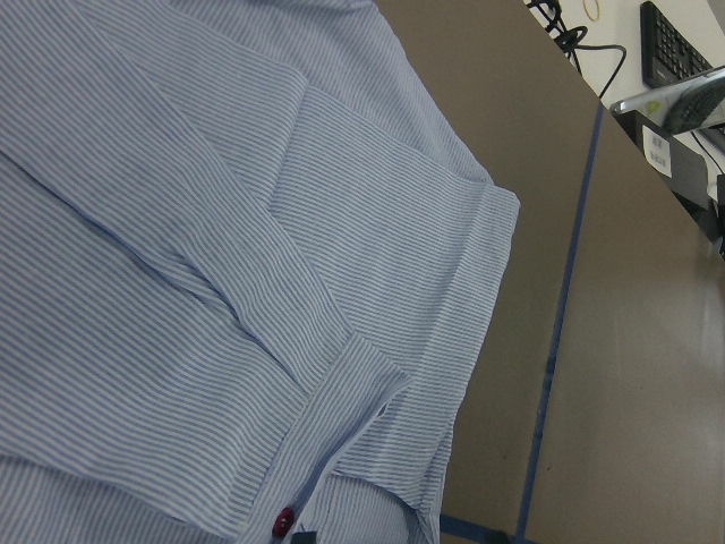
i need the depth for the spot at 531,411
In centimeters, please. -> around 38.5 centimetres
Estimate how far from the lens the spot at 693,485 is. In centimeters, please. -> around 55.4 centimetres
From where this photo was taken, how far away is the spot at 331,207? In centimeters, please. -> around 28.3 centimetres
